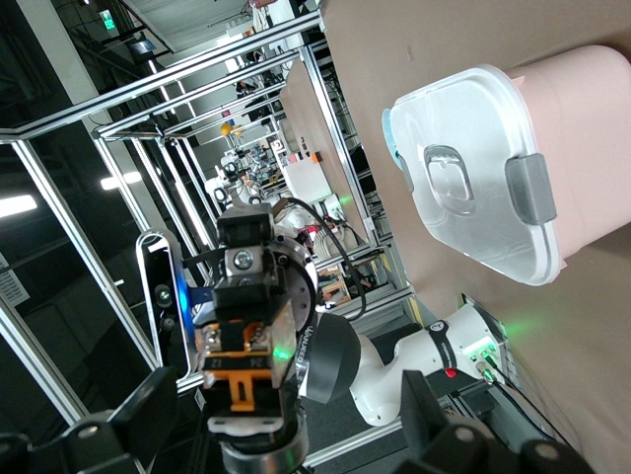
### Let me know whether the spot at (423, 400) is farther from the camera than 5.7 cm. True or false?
True.

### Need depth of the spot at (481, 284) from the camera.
93.4 cm.

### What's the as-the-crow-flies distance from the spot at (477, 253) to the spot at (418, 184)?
16.4 cm.

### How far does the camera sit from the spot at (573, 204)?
35.9 cm.

